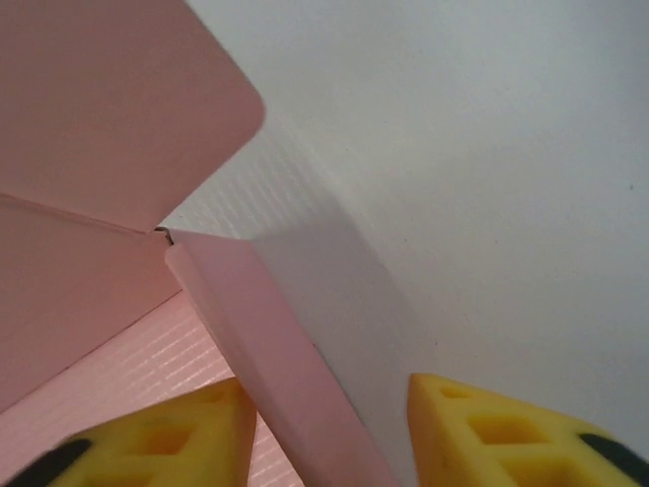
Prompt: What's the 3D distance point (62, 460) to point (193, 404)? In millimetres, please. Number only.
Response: 22

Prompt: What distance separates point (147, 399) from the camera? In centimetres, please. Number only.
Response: 13.1

